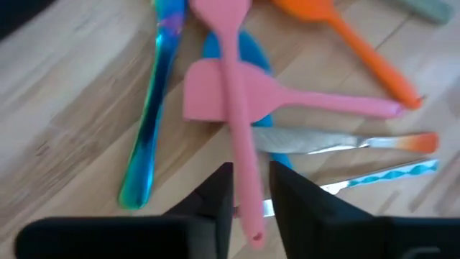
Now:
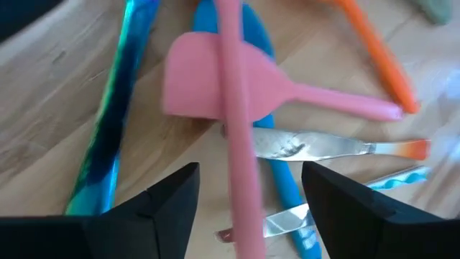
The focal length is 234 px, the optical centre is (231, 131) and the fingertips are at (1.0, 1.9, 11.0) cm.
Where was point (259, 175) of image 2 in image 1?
[260, 166]
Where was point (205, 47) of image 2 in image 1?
[212, 69]
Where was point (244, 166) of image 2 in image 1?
[245, 159]
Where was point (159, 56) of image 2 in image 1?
[181, 76]
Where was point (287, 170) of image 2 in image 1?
[286, 160]
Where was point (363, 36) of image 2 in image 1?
[351, 45]
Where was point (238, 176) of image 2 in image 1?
[241, 167]
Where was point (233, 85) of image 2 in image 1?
[235, 96]
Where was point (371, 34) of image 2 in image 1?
[361, 43]
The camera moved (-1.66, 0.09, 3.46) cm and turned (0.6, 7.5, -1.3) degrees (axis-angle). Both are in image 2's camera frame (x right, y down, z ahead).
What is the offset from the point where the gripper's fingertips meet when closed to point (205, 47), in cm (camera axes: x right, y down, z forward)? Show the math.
Same point in image 1: (212, 69)
Lens distortion: small
Without the rotation = (212, 69) rotated by (-0.6, -7.5, 1.3) degrees = (182, 70)
Disparity in x = 182 − 205 = -23 px
Pixels from centre = 182 − 231 = -49 px
Depth = (focal length × move right − pixels from centre × move ahead) ÷ disparity = (234 × (-1.66) − (-49) × 3.46) ÷ (-23) = (-388.44 − (-169.54)) ÷ (-23) = -218.9 ÷ (-23) = 9.5 cm
Right of the camera = (x − centre x) × depth ÷ focal length = (205 − 231) × 9.5 ÷ 234 = -1.1 cm
Down from the camera = (y − centre y) × depth ÷ focal length = (47 − 131) × 9.5 ÷ 234 = -3.4 cm
From the fingertips = (right, down, depth) − fingertips = (-1.1, -3.4, 9.5) − (1.0, 1.9, 11.0) = (-2.1, -5.3, -1.5) cm
Between the fingers? no
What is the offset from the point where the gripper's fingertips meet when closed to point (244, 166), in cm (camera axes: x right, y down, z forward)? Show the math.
Same point in image 1: (245, 159)
Lens distortion: small
Without the rotation = (245, 159) rotated by (-0.6, -7.5, 1.3) degrees = (214, 161)
Disparity in x = 214 − 244 = -30 px
Pixels from centre = 214 − 231 = -17 px
Depth = (focal length × move right − pixels from centre × move ahead) ÷ disparity = (234 × (-1.66) − (-17) × 3.46) ÷ (-30) = (-388.44 − (-58.82)) ÷ (-30) = -329.62 ÷ (-30) = 11.0 cm
Right of the camera = (x − centre x) × depth ÷ focal length = (244 − 231) × 11.0 ÷ 234 = 0.6 cm
Down from the camera = (y − centre y) × depth ÷ focal length = (166 − 131) × 11.0 ÷ 234 = 1.6 cm
From the fingertips = (right, down, depth) − fingertips = (0.6, 1.6, 11.0) − (1.0, 1.9, 11.0) = (-0.4, -0.3, 0.0) cm
Between the fingers? yes
